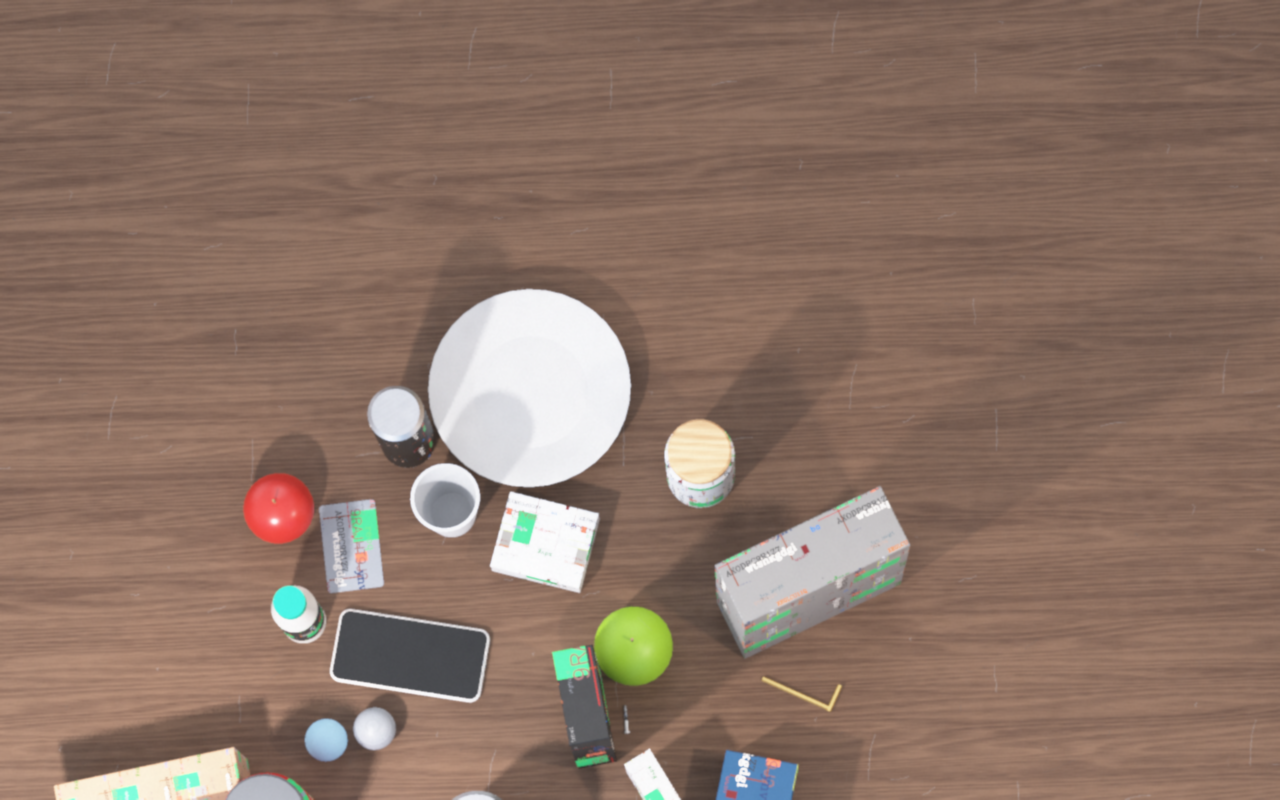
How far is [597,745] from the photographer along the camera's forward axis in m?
3.283

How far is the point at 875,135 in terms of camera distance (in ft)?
11.652

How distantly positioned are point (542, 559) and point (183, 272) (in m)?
0.462

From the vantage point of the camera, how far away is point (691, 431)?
3370mm

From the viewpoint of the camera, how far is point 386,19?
3592mm

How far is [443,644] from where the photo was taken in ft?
11.305

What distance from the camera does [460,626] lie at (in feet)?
11.320

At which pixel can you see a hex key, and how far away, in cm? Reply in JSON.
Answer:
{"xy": [804, 696], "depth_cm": 342.9}

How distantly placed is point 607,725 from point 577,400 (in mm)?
384

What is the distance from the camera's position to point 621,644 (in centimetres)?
338.1

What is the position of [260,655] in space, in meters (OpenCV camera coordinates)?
(-0.364, 0.245, 3.457)

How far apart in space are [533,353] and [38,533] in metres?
0.510

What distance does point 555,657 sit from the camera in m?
3.266

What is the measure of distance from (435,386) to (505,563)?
18.9cm

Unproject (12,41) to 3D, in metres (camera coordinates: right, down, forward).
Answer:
(-0.626, -0.358, 3.599)
